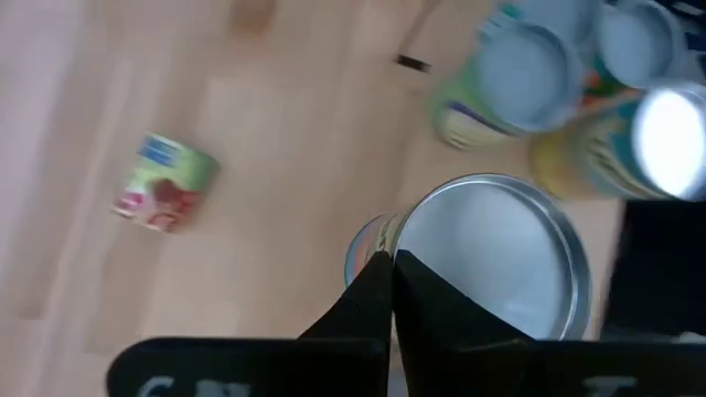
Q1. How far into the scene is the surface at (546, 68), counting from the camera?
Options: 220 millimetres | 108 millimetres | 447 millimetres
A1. 220 millimetres

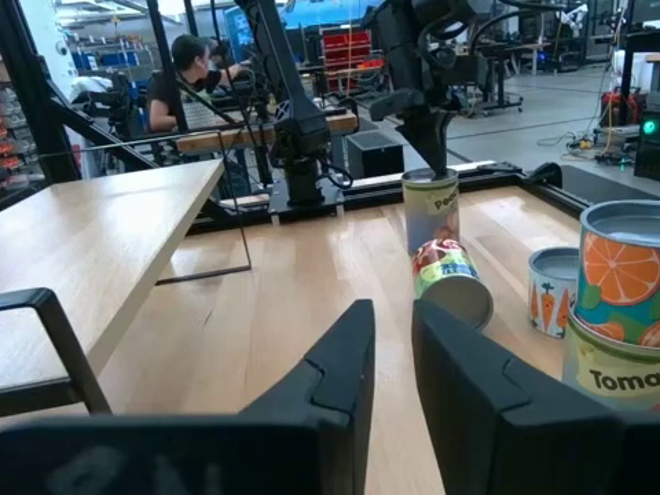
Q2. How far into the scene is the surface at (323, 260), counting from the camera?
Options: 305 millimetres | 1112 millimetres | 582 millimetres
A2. 582 millimetres

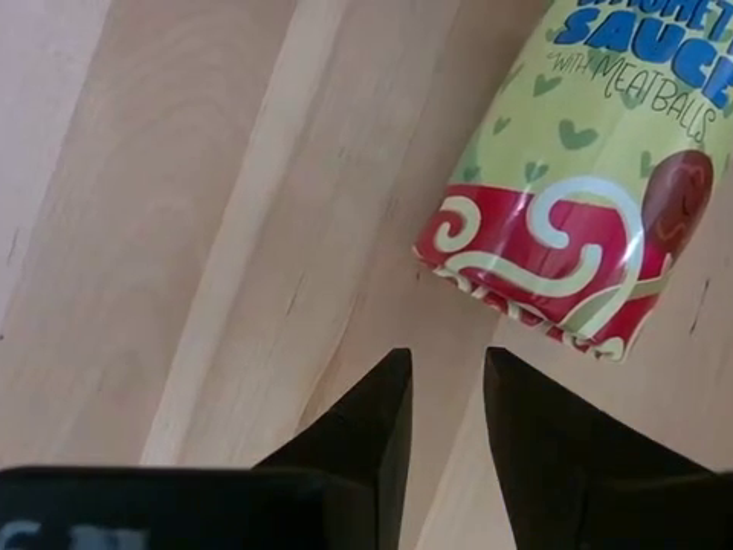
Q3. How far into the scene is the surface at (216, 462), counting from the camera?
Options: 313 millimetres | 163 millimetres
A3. 163 millimetres

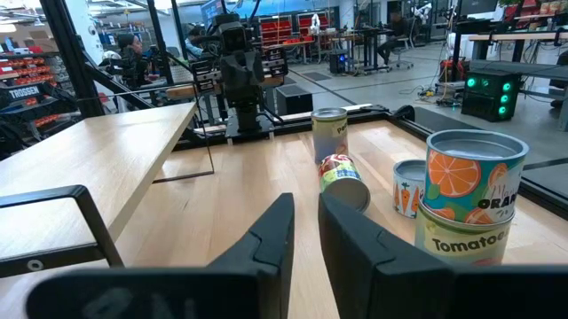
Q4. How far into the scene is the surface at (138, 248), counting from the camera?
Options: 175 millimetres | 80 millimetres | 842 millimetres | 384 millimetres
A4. 384 millimetres

